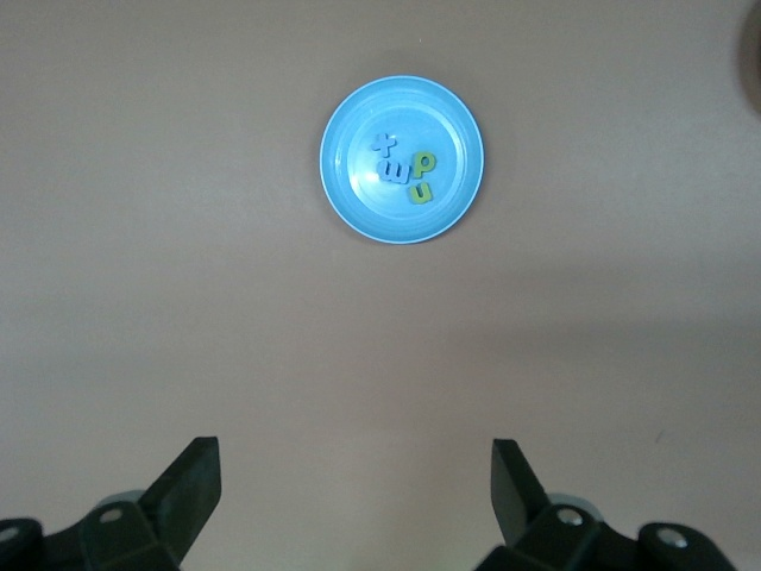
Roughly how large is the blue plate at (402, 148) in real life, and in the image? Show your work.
Actual size: about 19.9 cm
Edge pixels: (401, 76), (401, 243)
Size in the image = 243 - 76 = 167 px
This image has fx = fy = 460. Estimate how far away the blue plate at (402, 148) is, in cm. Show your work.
Distance = focal length * actual size / size in the image = 460 * 19.9 / 167 = 54.8 cm
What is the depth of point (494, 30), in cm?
55.4
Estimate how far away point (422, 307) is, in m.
0.607
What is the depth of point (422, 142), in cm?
57.1
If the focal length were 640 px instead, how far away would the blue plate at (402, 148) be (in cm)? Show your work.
Distance = focal length * actual size / size in the image = 640 * 19.9 / 167 = 76.3 cm
